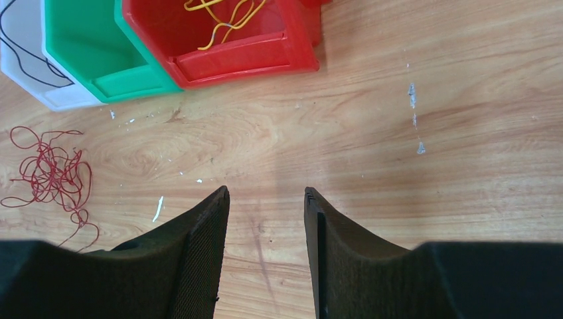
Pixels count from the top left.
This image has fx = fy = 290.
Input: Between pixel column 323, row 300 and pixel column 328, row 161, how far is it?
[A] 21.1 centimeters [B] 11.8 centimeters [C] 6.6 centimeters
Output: [B] 11.8 centimeters
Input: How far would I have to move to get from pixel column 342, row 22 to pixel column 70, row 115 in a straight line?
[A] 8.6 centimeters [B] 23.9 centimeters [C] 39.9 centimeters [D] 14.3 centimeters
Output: [C] 39.9 centimeters
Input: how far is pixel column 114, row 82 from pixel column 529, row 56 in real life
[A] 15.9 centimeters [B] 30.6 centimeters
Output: [B] 30.6 centimeters
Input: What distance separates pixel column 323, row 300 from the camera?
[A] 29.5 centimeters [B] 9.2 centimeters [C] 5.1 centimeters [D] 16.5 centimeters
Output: [B] 9.2 centimeters
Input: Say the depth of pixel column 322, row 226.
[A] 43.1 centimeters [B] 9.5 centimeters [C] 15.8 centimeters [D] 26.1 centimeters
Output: [B] 9.5 centimeters
